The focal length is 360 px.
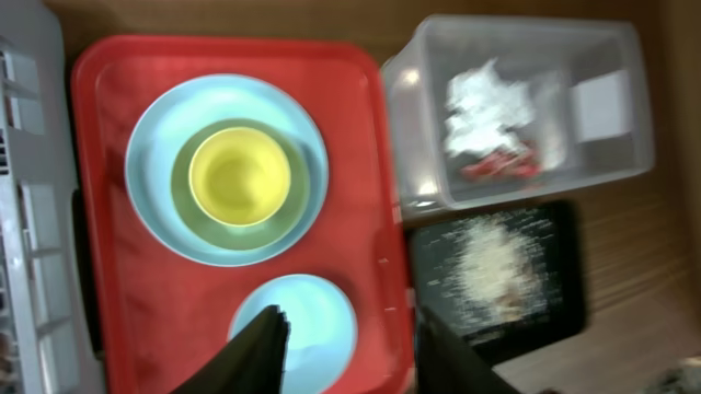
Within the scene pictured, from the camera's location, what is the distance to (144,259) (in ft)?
1.07

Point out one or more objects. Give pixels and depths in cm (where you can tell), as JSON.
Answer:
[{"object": "loose bowl", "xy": [294, 321]}, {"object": "plate", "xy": [154, 131], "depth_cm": 32.5}, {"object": "yellow-green cup", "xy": [239, 176], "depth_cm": 30.9}]

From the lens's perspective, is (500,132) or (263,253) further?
(500,132)

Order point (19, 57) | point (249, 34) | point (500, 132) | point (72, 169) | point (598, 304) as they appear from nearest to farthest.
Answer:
point (19, 57) < point (72, 169) < point (249, 34) < point (500, 132) < point (598, 304)

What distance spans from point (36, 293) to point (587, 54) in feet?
2.04

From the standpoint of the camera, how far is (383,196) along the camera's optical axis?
411mm

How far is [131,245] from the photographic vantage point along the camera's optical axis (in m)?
0.32

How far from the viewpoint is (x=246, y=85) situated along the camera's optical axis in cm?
34.9

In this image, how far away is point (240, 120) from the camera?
331mm

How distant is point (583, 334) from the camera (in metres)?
0.52

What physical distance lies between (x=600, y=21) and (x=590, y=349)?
511 millimetres

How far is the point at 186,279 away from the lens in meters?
0.34

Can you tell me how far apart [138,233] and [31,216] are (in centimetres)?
9.2

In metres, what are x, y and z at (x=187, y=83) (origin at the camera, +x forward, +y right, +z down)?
(0.327, -0.151, -0.106)

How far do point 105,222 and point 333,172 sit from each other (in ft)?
0.72

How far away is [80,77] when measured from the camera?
30.6 cm

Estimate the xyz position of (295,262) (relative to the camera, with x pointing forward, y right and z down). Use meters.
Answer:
(0.375, -0.059, 0.067)
